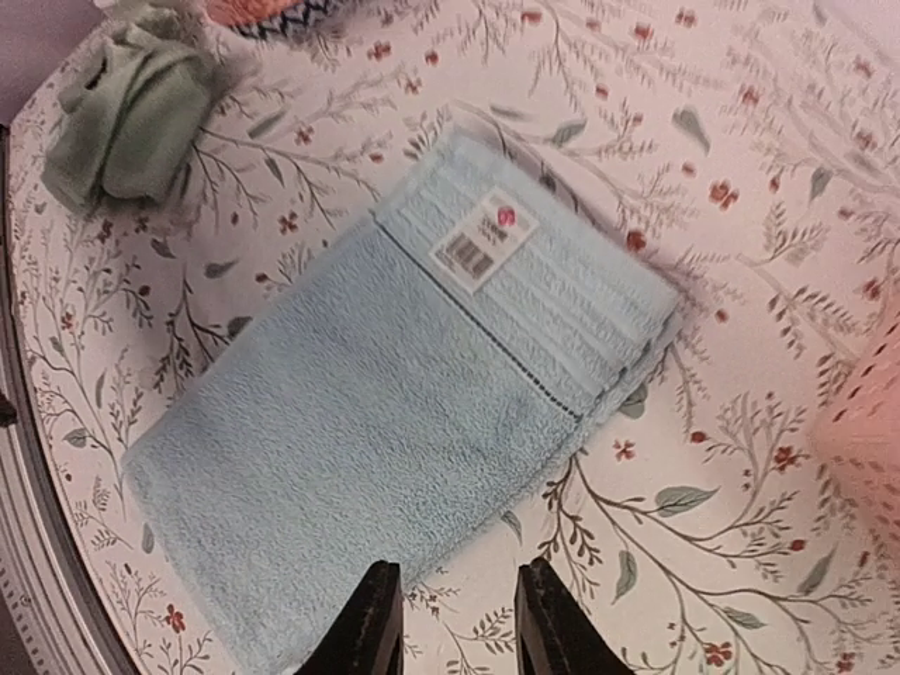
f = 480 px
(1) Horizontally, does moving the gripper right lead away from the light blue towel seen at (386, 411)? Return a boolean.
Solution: True
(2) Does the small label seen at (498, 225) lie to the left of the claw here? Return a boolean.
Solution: False
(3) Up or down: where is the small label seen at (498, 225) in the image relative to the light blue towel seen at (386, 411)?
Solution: up
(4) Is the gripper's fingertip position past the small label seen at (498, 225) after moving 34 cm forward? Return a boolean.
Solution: True
